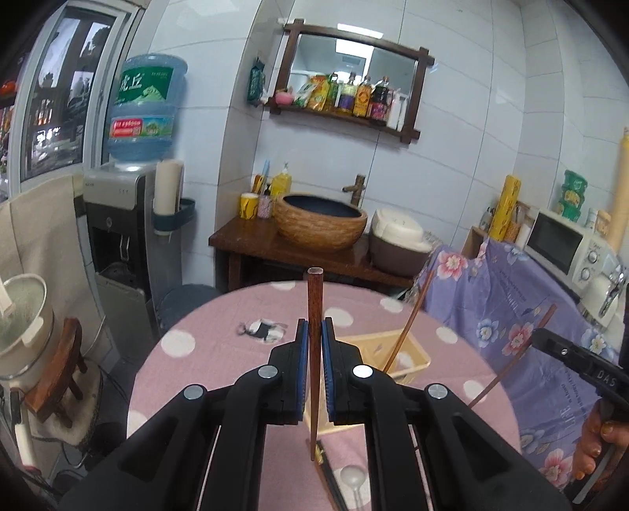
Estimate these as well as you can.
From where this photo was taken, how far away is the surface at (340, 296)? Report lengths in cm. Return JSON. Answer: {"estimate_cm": 66.0}
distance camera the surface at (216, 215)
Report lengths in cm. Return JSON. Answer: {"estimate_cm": 87.5}
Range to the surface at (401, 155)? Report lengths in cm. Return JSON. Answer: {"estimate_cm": 108.3}
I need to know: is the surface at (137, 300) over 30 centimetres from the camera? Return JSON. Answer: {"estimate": true}
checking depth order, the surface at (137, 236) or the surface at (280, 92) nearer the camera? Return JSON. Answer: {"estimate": "surface at (137, 236)"}
